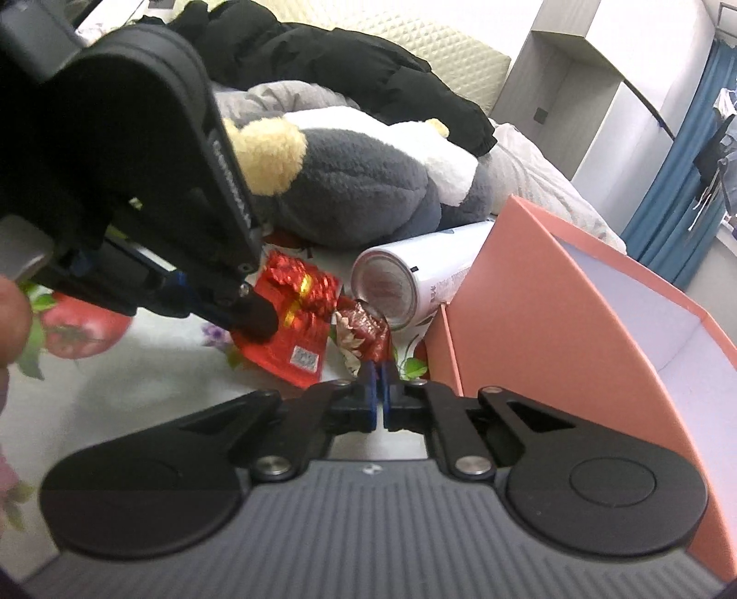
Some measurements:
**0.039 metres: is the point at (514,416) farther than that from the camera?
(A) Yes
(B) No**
(A) Yes

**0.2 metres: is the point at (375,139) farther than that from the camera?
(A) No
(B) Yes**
(B) Yes

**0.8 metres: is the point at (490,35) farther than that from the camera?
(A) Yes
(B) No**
(A) Yes

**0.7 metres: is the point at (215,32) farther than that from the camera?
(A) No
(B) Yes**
(A) No

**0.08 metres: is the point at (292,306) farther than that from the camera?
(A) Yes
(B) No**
(A) Yes

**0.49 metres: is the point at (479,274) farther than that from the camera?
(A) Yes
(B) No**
(B) No

